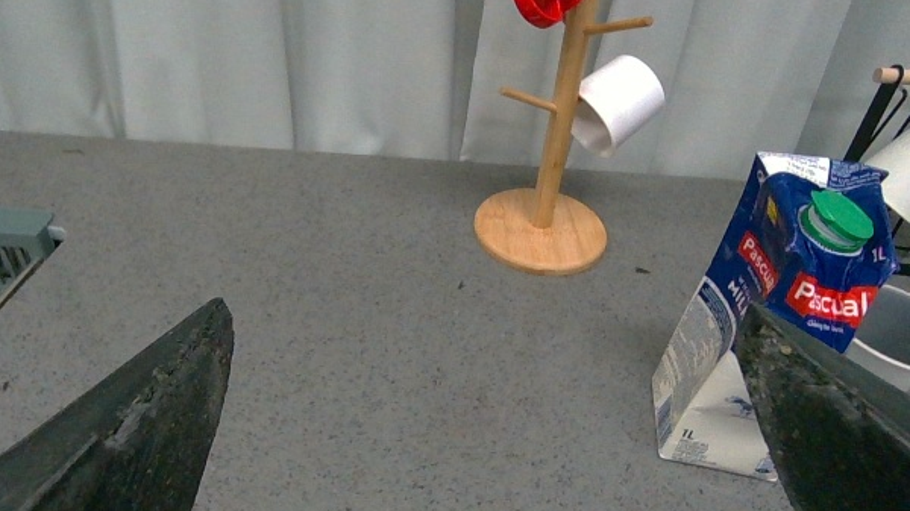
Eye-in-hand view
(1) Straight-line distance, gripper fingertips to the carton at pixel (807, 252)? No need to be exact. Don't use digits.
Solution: twenty-six centimetres
